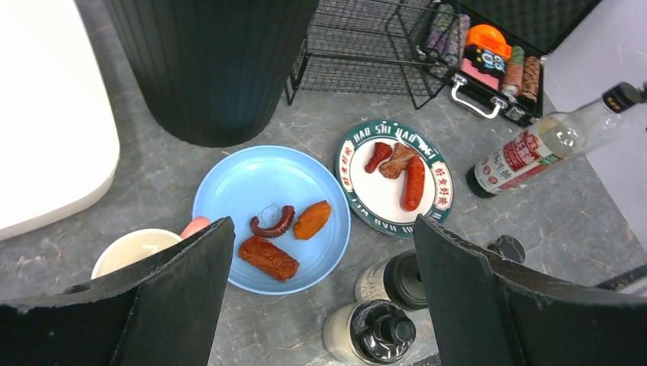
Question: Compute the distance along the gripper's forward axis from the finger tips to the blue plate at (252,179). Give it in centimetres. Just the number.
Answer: 21.1

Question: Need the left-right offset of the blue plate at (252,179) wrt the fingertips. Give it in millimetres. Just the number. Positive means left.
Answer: 101

